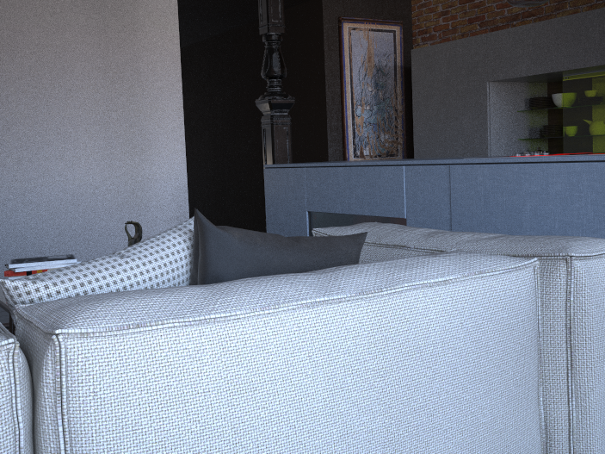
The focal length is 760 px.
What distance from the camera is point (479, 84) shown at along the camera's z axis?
6.26m

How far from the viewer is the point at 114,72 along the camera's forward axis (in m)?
6.35

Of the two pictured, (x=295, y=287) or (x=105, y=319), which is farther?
(x=295, y=287)

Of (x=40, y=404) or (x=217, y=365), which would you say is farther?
(x=217, y=365)

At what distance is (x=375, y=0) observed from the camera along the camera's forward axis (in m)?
7.70

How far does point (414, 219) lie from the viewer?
3544mm

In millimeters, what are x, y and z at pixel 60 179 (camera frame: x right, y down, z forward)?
(-1959, -384, 6165)

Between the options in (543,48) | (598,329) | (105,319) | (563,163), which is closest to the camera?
(105,319)

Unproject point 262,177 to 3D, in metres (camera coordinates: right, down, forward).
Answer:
(-0.46, -0.57, 8.71)

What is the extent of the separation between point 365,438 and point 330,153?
6.29 meters

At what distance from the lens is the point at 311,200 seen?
4282 millimetres

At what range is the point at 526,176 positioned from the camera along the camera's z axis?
2.95m

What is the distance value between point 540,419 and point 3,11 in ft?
18.0

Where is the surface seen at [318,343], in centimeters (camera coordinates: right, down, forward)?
(3, 20, 131)

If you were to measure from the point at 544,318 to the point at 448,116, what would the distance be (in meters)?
5.12

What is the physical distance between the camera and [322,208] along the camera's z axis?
4.20m

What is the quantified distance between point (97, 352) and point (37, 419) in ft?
0.44

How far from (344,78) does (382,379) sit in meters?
6.38

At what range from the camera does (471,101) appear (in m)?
6.36

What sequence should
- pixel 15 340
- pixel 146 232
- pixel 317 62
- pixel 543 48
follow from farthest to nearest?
pixel 317 62 > pixel 146 232 > pixel 543 48 > pixel 15 340

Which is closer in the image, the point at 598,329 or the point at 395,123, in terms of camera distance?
the point at 598,329

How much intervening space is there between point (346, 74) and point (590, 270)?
19.9ft

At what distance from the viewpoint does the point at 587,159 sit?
8.87 ft
